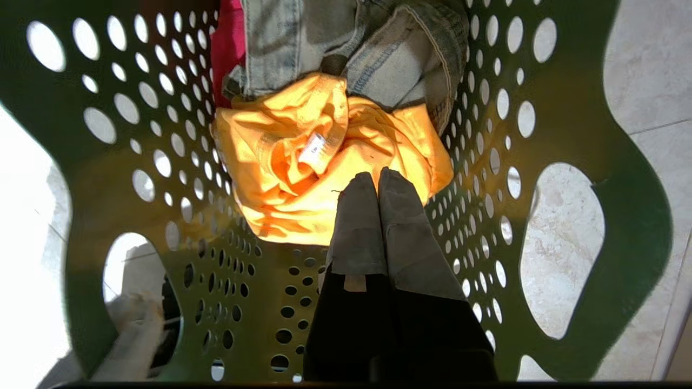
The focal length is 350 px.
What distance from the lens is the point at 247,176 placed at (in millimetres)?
298

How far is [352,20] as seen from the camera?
28.3cm

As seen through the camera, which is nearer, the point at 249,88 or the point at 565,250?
the point at 249,88

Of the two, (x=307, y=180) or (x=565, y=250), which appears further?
(x=565, y=250)

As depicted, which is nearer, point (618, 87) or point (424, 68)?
point (424, 68)

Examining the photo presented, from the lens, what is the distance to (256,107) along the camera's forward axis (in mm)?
290

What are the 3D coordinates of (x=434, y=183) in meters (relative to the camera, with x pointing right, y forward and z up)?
(0.088, 0.345, 0.011)

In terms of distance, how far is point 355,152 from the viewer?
0.302 m

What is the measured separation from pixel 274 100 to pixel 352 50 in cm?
7.9

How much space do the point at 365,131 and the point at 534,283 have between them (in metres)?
0.538

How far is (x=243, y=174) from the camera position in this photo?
11.70 inches

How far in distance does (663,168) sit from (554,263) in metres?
0.223

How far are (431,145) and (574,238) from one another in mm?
439

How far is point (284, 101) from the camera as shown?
0.959 feet

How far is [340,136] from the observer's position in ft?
1.003

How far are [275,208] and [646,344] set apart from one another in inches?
34.47

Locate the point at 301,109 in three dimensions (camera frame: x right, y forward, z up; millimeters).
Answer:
(-37, 296, 73)

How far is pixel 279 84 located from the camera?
0.968ft

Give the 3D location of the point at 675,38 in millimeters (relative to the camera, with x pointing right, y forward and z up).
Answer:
(417, 435, 198)

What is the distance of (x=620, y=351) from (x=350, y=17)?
89.8 centimetres

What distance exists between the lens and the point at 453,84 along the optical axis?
30.0 cm
